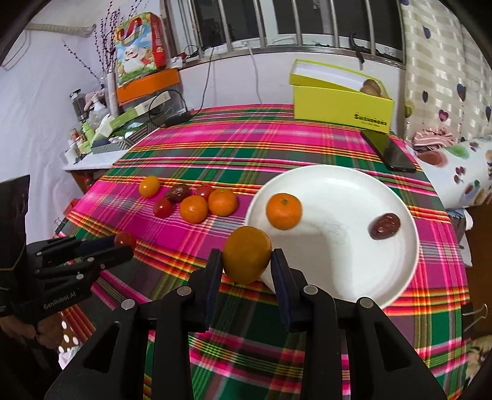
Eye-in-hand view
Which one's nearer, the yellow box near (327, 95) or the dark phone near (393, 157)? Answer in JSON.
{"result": "dark phone"}
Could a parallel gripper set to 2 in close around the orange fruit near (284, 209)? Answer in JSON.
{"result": true}
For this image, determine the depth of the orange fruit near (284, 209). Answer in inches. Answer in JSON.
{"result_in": 7.4}
